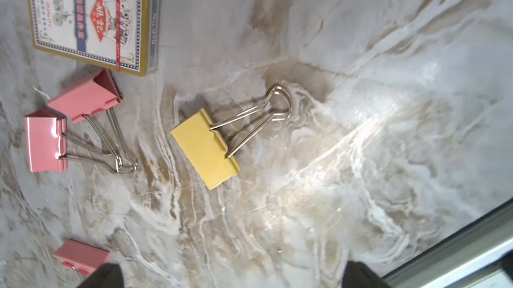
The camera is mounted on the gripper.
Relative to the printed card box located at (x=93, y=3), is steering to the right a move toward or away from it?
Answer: Away from
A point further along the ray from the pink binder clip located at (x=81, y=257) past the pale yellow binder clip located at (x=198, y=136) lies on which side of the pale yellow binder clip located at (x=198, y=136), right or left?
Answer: Right
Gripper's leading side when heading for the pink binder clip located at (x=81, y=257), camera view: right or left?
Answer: Left
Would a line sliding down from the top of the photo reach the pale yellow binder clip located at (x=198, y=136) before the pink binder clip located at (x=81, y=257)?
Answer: Yes
